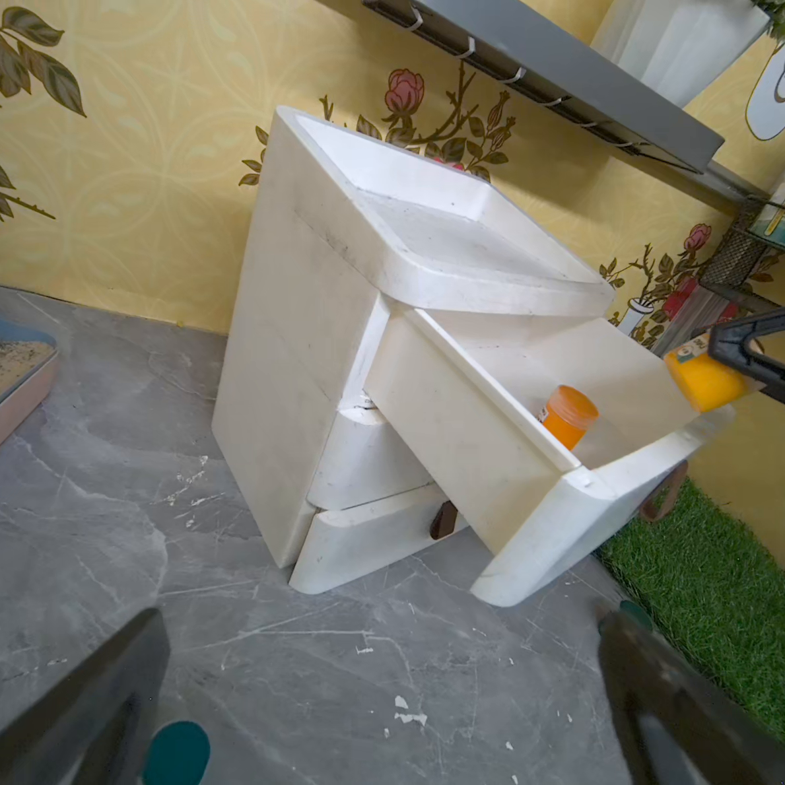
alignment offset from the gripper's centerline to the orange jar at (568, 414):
right 153 mm, down 92 mm
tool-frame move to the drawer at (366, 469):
left 7 mm, down 99 mm, forward 186 mm
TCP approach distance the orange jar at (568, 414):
243 mm
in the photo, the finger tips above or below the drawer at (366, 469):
below
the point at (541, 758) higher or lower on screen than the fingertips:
lower
